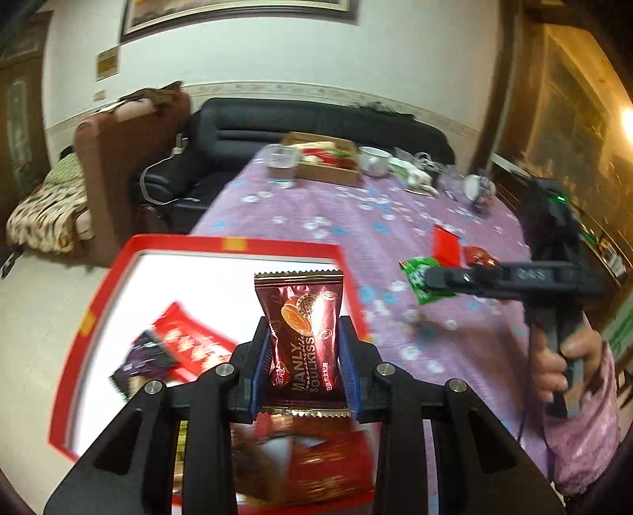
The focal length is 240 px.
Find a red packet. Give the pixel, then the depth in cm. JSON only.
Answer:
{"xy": [190, 345], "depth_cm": 17.1}

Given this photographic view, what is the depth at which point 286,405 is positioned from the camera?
0.094 m

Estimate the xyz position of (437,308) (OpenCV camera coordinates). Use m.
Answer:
(0.170, 0.061, 0.274)

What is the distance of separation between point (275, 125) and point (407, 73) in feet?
3.517

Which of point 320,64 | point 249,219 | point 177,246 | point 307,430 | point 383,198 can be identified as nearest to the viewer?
point 307,430

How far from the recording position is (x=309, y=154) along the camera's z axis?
61.8 cm

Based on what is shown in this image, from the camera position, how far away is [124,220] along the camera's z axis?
1044 mm

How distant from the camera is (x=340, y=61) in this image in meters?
1.276

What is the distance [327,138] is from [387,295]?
0.618 metres

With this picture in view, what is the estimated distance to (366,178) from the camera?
58.2 cm

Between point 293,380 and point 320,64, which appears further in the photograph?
point 320,64

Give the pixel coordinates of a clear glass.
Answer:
[281, 163]

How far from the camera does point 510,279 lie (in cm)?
12.7

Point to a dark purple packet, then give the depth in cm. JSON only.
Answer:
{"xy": [143, 361], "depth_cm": 14.5}

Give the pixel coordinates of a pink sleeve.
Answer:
(586,428)

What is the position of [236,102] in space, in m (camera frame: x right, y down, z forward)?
(-0.450, -1.049, 1.342)

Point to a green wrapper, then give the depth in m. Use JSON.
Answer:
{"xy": [419, 277], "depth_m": 0.207}

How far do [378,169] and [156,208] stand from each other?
3.560ft

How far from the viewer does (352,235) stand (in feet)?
1.211

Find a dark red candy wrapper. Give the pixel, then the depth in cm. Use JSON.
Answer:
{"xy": [303, 333], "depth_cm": 11.2}

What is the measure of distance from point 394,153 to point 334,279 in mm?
1514

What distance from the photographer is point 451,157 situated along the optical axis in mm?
1473
